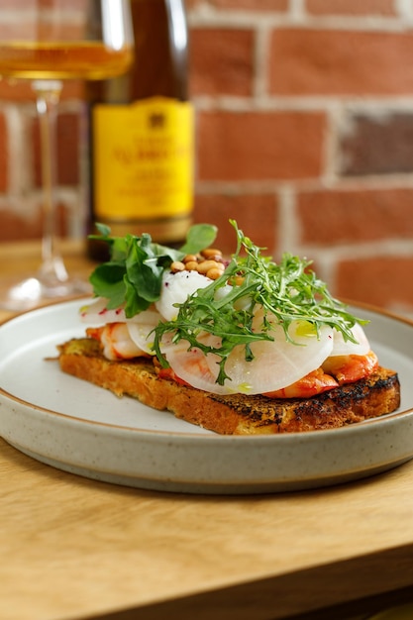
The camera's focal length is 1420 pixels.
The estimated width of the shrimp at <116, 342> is 1.8 cm.
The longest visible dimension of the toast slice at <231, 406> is 14.3 cm.
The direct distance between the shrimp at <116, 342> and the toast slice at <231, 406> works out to 8.4 cm.
